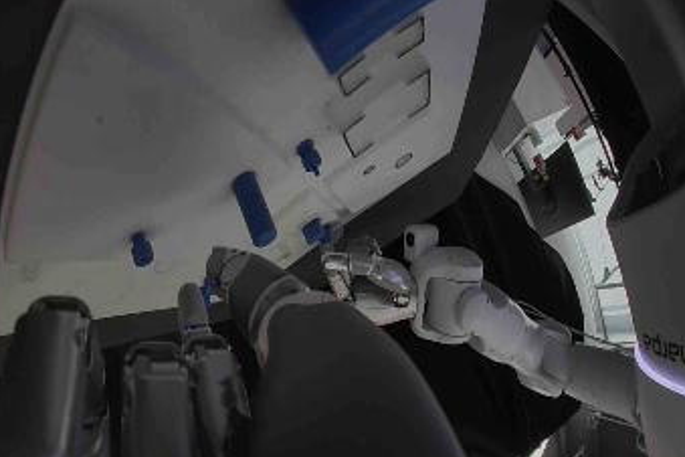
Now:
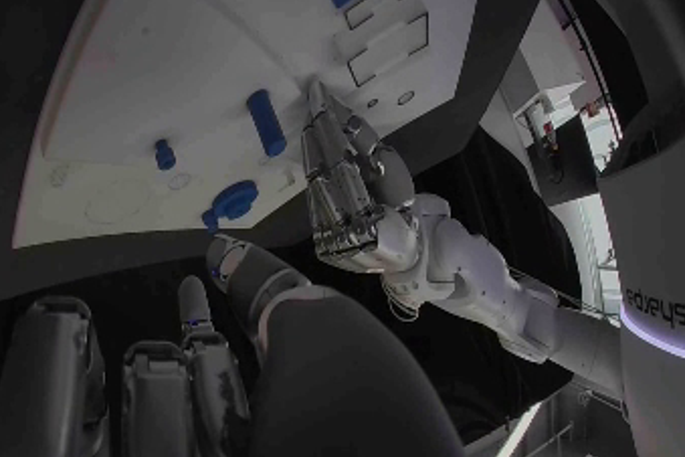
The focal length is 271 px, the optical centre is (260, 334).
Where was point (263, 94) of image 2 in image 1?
[249, 175]
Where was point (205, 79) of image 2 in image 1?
[179, 166]
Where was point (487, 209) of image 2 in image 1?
[484, 251]
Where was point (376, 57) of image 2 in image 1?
[374, 124]
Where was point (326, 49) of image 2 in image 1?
[317, 119]
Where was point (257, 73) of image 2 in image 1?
[240, 153]
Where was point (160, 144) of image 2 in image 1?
[136, 238]
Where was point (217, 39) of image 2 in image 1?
[189, 120]
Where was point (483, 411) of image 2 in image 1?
[494, 455]
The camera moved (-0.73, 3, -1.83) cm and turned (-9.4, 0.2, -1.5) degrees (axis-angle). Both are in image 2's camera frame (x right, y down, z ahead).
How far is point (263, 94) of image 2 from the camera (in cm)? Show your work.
In image 1: (249, 175)
Lens distortion: too large to triangulate
Estimated depth ≈ 16.0 cm
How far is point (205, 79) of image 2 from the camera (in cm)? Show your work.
In image 1: (179, 166)
Lens distortion: too large to triangulate
Estimated depth ≈ 13.0 cm
